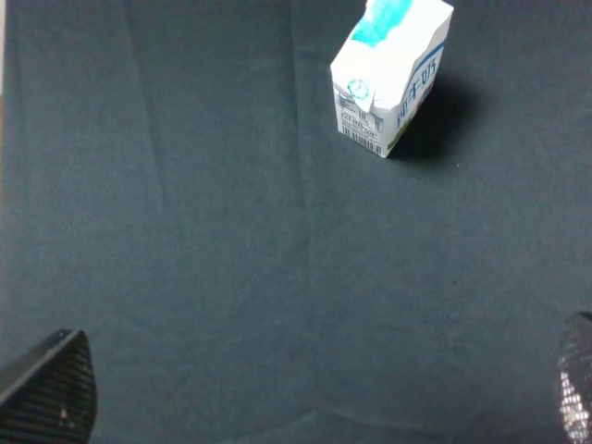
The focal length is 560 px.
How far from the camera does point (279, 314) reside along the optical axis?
0.391 m

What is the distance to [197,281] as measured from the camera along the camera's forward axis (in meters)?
0.398

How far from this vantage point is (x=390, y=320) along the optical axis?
0.385 meters

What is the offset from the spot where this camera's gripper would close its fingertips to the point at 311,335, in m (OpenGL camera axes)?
(0.004, -0.046, -0.264)

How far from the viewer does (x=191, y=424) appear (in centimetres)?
38.6

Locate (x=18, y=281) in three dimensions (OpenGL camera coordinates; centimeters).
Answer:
(-20.3, -4.0, -40.7)

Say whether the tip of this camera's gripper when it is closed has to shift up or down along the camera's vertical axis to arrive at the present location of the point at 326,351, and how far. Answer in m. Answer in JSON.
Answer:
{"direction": "down", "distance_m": 0.057}

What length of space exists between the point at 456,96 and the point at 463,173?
0.056 m

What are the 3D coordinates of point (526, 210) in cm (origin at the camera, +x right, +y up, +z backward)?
(15.5, 1.0, -38.9)

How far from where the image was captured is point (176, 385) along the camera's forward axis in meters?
0.390

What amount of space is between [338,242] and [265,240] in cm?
5.2

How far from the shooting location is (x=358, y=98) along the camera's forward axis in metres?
0.317

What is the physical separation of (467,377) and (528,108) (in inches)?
7.55

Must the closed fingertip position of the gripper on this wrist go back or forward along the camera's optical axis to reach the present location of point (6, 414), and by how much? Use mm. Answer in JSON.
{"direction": "back", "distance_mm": 43}

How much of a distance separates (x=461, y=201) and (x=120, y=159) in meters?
0.247

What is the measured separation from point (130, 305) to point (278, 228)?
11.8 centimetres

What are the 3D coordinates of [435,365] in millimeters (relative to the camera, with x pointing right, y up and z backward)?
(90, -94, -380)

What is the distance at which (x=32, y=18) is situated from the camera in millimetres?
434

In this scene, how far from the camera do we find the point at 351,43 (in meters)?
0.313

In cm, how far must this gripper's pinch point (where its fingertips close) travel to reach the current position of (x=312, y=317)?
26.8

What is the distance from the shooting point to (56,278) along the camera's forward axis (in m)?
0.406
